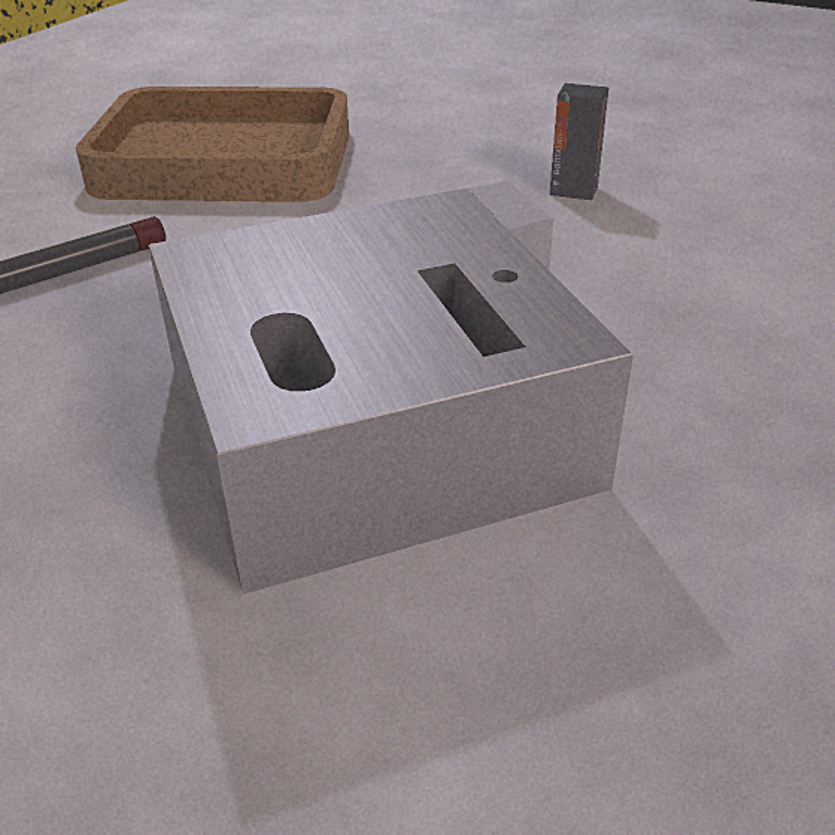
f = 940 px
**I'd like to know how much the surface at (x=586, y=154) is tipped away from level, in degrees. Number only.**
90

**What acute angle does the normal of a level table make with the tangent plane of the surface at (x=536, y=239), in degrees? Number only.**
0

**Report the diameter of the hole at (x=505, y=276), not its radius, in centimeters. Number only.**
0.9

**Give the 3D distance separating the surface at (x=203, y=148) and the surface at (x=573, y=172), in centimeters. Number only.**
21.9

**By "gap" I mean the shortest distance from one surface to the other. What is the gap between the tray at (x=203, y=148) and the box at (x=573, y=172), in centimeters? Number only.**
12.1

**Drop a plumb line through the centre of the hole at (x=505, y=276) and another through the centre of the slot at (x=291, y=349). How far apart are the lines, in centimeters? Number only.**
8.5

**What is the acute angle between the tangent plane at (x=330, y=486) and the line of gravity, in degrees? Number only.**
0

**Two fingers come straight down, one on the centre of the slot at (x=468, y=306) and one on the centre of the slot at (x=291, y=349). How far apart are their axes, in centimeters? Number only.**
6.3

